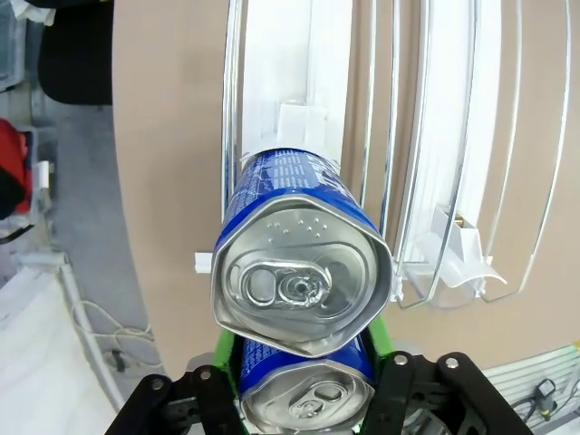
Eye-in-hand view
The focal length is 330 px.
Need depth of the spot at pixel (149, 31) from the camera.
7.2 in
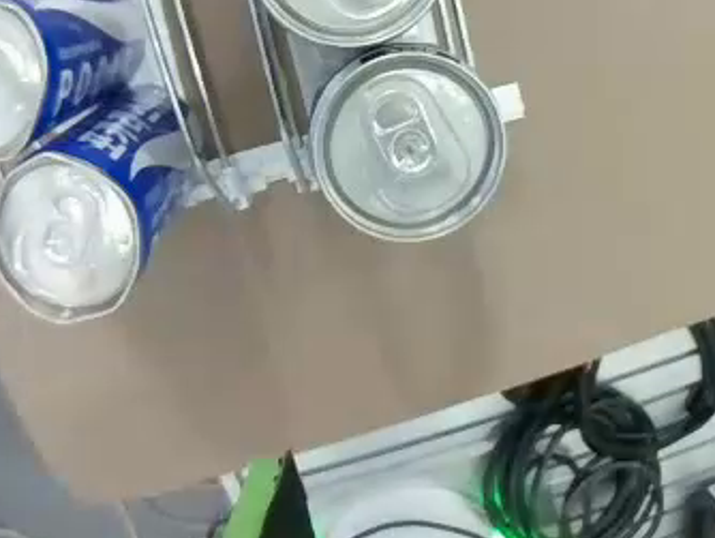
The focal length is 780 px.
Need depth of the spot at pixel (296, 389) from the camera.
15.9 in
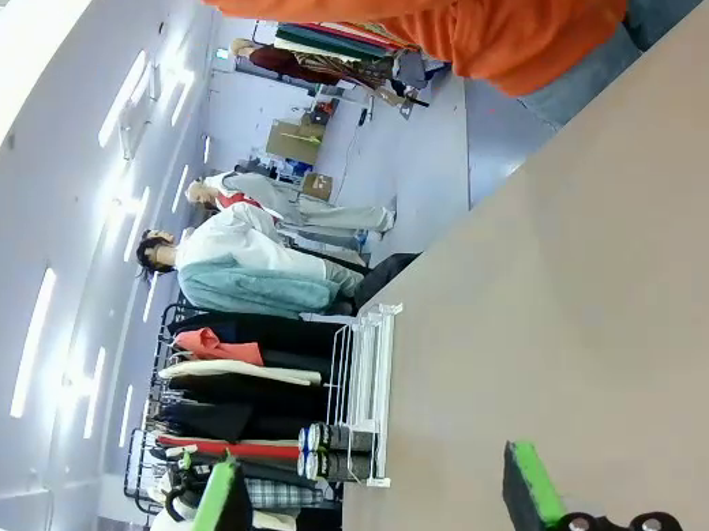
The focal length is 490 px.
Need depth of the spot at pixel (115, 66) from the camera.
143.2 in
